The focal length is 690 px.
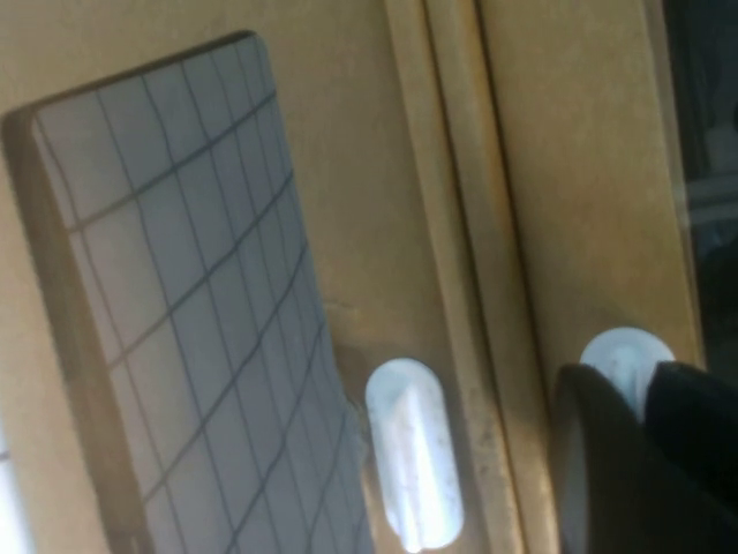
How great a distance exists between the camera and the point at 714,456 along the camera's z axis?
8.8cm

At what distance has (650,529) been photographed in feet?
0.242

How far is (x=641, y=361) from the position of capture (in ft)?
0.369

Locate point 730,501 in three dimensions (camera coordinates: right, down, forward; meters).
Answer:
(0.044, 0.026, 0.084)

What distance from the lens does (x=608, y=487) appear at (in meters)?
0.082

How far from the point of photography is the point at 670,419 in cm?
9.9

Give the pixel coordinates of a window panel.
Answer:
[174,290]

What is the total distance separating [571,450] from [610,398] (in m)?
0.014

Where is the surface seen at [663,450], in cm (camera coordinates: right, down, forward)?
(4.3, 2.4, 10.0)

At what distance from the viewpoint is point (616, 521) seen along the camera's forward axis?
2.99 inches

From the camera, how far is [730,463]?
85mm

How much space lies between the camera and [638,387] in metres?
0.109

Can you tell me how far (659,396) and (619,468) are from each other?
23 mm
